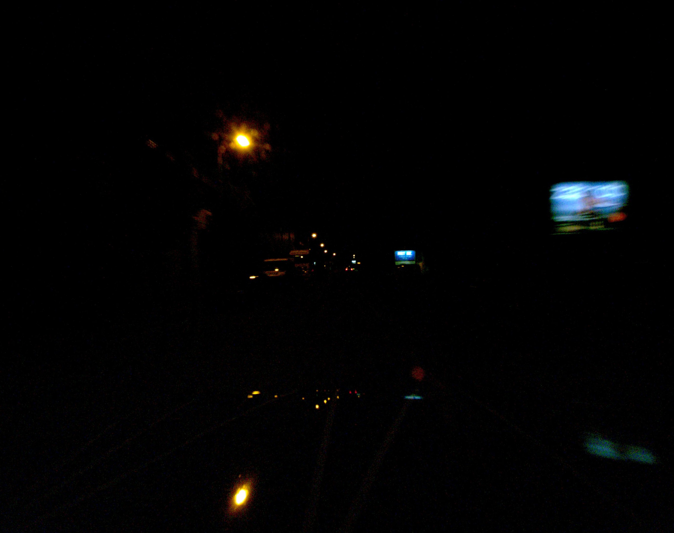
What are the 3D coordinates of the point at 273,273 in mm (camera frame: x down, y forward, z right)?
(265, 15529, -4273)

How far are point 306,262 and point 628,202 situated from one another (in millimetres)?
22749

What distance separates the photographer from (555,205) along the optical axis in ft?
37.5

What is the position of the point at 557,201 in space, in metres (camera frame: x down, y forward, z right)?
(-3.23, 11.39, 10.56)

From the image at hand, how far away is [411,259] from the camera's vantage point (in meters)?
43.4

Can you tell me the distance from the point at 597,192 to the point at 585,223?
1575 millimetres

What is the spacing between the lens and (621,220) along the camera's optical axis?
451 inches

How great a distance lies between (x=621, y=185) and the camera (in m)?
11.4

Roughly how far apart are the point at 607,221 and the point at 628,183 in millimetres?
1949

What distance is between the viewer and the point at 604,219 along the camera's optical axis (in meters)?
11.4

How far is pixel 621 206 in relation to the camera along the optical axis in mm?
11447

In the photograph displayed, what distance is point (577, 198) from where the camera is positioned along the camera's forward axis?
11.4 m

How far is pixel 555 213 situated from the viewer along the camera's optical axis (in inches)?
449

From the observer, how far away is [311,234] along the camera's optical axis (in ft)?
189

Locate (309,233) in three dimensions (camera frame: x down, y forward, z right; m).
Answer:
(-8.78, 57.69, -7.16)

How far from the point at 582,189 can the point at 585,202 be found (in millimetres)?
632
